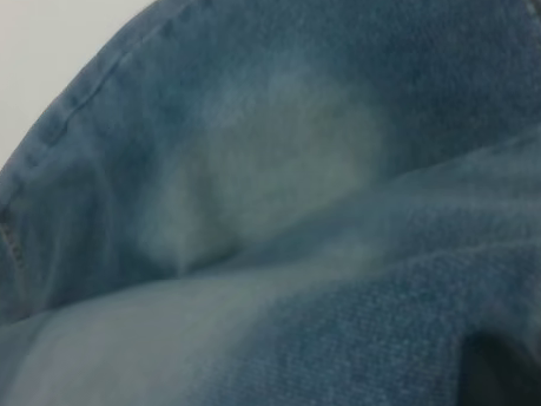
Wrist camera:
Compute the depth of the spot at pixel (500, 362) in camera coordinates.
Along the camera's viewing axis, the spot at pixel (500, 362) is 11.2 cm out.
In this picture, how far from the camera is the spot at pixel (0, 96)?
In this image, the depth of the spot at pixel (0, 96) is roughly 49.7 cm.
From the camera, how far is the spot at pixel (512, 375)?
The spot at pixel (512, 375) lies at roughly 10.8 cm from the camera.
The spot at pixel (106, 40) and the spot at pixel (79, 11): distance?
The distance separating the spot at pixel (106, 40) and the spot at pixel (79, 11) is roughly 3.5 cm.
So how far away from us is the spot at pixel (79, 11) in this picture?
The depth of the spot at pixel (79, 11) is 43.6 cm.
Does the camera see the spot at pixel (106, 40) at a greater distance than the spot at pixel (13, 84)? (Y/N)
N
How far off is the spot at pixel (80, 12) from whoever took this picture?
The camera's distance to the spot at pixel (80, 12) comes out to 43.6 cm.
